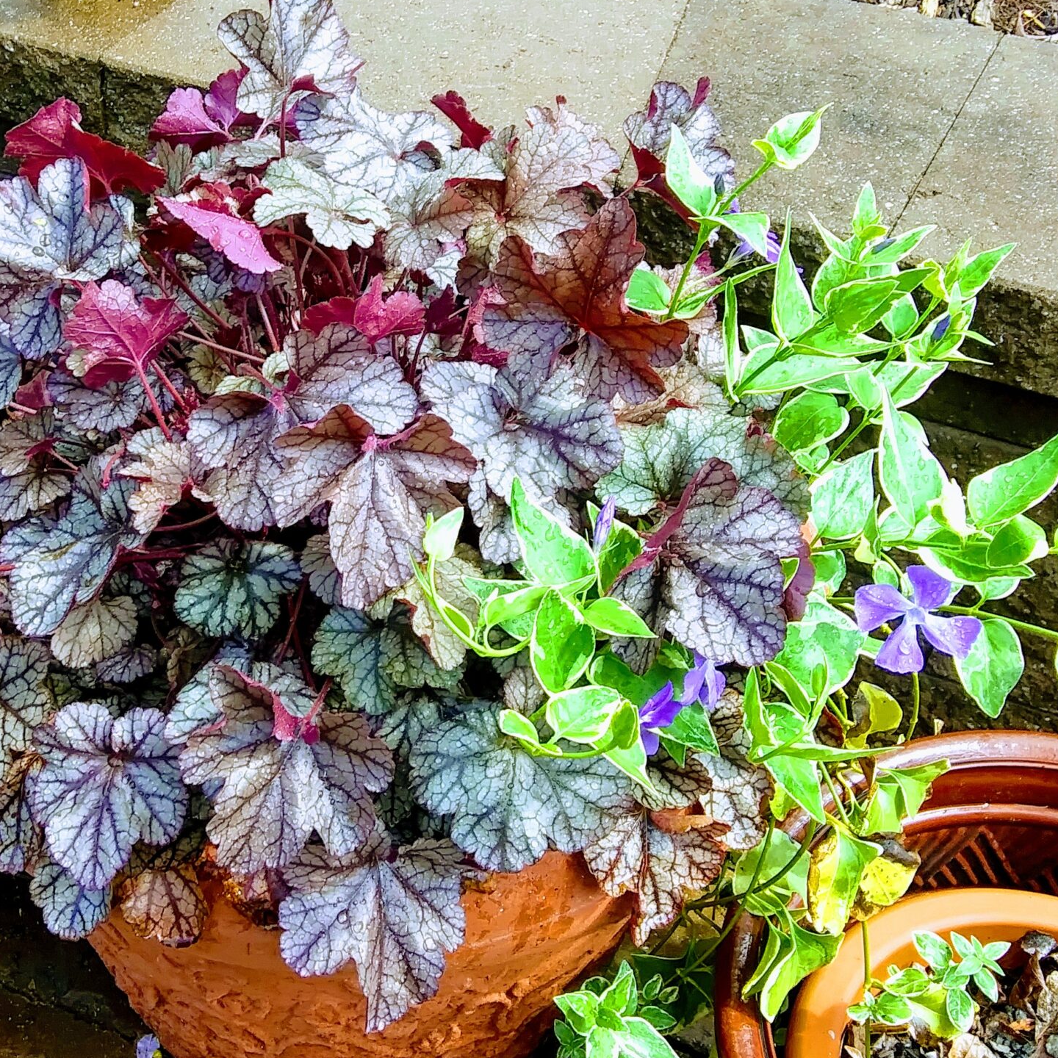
In this image, the depth of the small green herb sprig at (933, 988) is roughly 91.6 centimeters.
The overall length of the small green herb sprig at (933, 988) works out to 9.2 centimeters.
A grasp on the small green herb sprig at (933, 988) requires a jaw opening of about 5.8 centimeters.
Straight-line distance, the silver-veined heuchera leaf at (282, 774) to the terracotta pot at (323, 1015): 21.0 centimeters.
The distance of the burgundy heuchera leaf at (598, 311) from the small green herb sprig at (933, 988) is about 40.5 centimeters.
The silver-veined heuchera leaf at (282, 774) is roughly 9.2 centimeters across.
Physically, the burgundy heuchera leaf at (598, 311) is about 12.0 centimeters in length.
